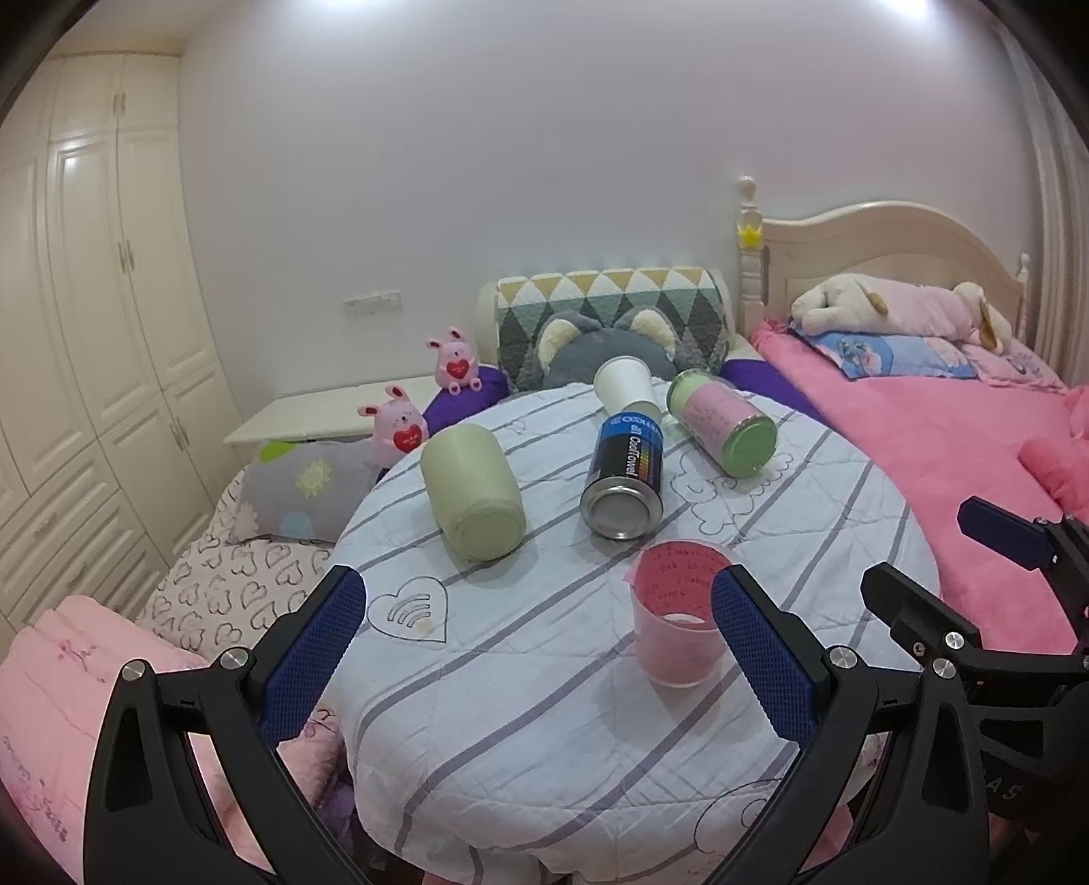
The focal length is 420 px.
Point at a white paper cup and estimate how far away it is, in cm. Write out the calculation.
Pixel: (621, 382)
Edge pixels: (601, 401), (652, 385)
Size in the image = √((652 − 601)² + (401 − 385)²) = 53 px
Actual size ≈ 6.1 cm
Distance = focal length × actual size / size in the image = 420 × 6.1 / 53 = 48.3 cm
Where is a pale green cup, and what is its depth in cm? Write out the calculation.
Pixel: (470, 483)
Edge pixels: (431, 507), (514, 478)
Size in the image = √((514 − 431)² + (507 − 478)²) = 88 px
Actual size ≈ 7.0 cm
Distance = focal length × actual size / size in the image = 420 × 7.0 / 88 = 33.4 cm
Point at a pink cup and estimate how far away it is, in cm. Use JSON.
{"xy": [678, 640], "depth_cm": 18.3}
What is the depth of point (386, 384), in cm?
151.0
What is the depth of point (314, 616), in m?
0.081
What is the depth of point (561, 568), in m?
0.305
